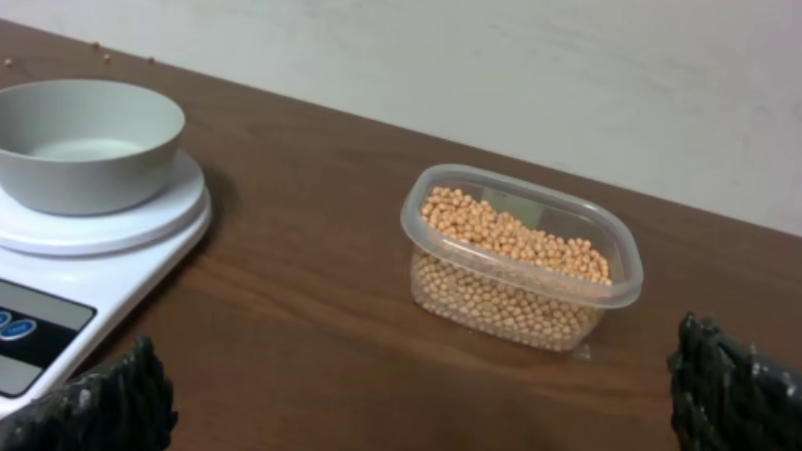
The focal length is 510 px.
[request] Is the bowl at pixel 74,137 on the left or right of the gripper as seen in the photo?
[reply] Left
[request] Left or right: where is the white scale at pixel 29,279 relative to the jaws?
[reply] Left
[request] Approach-axis distance from fingertips to the bowl at pixel 74,137, please. [cm] Round it.
[reply] 28 cm
